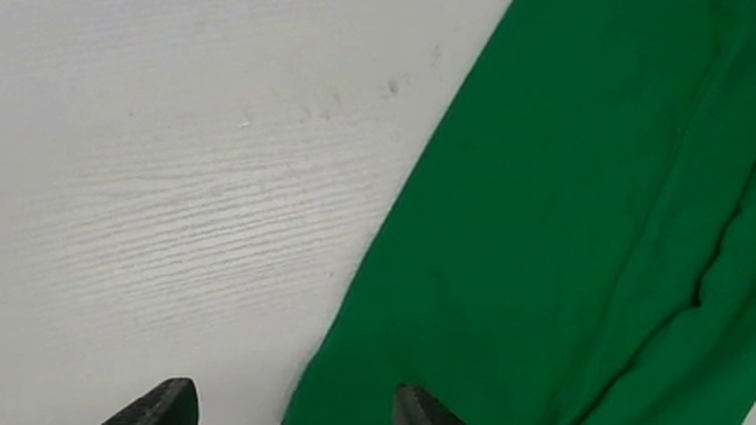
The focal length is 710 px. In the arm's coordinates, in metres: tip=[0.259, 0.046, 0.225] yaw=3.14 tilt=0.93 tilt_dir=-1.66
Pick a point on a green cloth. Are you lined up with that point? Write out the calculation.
Green cloth: pixel (627, 211)
Going straight down, the gripper lands at: (263, 367)
Offset right in the picture ≈ 0.191 m
Offset up in the picture ≈ 0.082 m
Picture right, in the arm's axes = (cos(yaw), sin(yaw)) = (cos(3.14), sin(3.14)) = (-1.000, 0.002)
Picture up, in the arm's axes = (-sin(yaw), cos(yaw)) = (-0.002, -1.000)
Move = offset right × picture right + offset up × picture up = 0.191 × (-1.000, 0.002) + 0.082 × (-0.002, -1.000) = (-0.191, -0.082) m
New position = tip + move = (0.259, 0.046) + (-0.191, -0.082) = (0.068, -0.036) m
Length of the move = √((-0.191)² + (-0.082)²) = 0.208 m
Lined up (within 0.02 m)? 0.208 ≥ 0.02, so no
